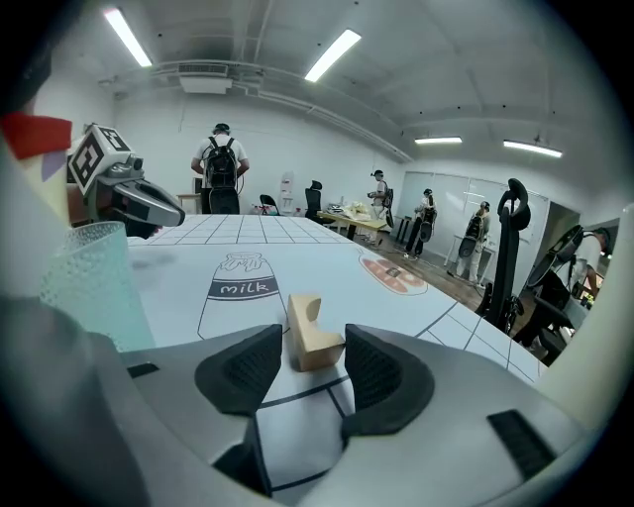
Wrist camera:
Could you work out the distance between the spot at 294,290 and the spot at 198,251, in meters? 0.211m
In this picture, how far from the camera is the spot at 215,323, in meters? 0.119m
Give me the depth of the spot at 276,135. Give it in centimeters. 279.1cm
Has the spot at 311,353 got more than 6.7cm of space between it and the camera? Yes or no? yes
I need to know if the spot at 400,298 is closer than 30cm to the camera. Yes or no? yes
